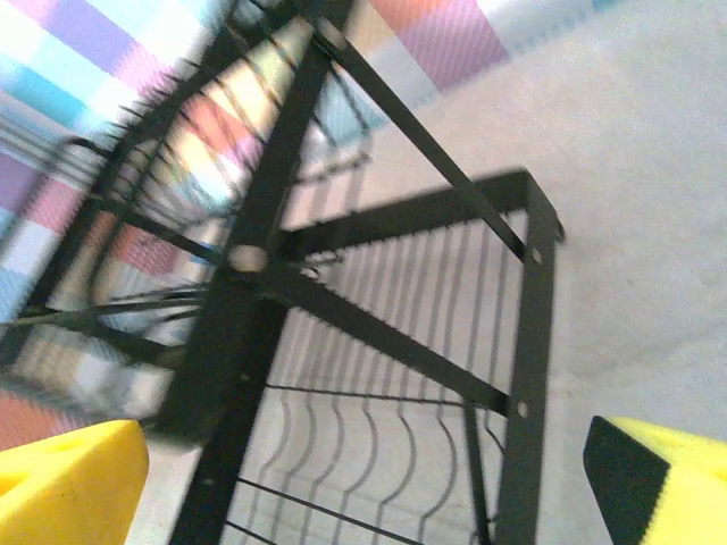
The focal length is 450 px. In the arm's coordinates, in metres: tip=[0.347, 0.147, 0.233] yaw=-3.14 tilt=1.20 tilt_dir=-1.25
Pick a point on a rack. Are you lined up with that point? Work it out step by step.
Rack: pixel (375, 329)
Spot straight below the gripper: (635, 533)
Offset right in the picture: about -0.032 m
Offset up in the picture: about 0.057 m
Picture right, in the arm's axes = (cos(yaw), sin(yaw)) = (cos(-3.14), sin(-3.14)) = (-1.000, -0.002)
Picture up, in the arm's axes = (-sin(yaw), cos(yaw)) = (0.002, -1.000)
Move = offset right * picture right + offset up * picture up = -0.032 * (-1.000, -0.002) + 0.057 * (0.002, -1.000) = (0.032, -0.057) m
Goal = tip + move = (0.347, 0.147) + (0.032, -0.057) = (0.379, 0.090) m
Distance to move = sqrt(0.032^2 + (-0.057)^2) = 0.065 m
Lined up (within 0.02 m)? 0.065 >= 0.02, so no
